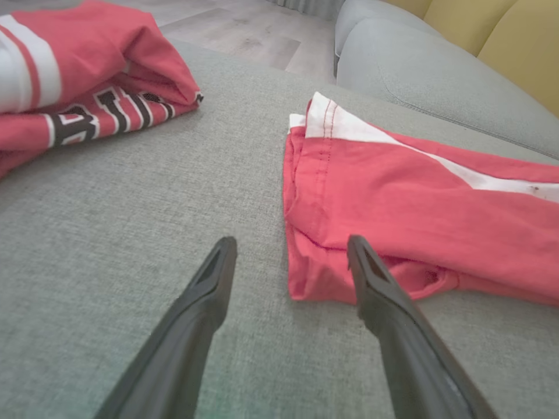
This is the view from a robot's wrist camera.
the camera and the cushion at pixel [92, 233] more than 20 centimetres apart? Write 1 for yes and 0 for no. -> 0
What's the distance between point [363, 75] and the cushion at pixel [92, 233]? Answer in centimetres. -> That's roughly 76.5 centimetres.
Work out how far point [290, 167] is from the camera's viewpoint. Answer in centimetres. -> Maybe 17.9 centimetres.
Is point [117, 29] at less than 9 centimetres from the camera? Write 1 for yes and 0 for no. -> 0
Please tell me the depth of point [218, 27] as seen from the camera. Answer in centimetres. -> About 185.5 centimetres from the camera.
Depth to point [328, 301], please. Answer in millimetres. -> Maybe 126 millimetres.
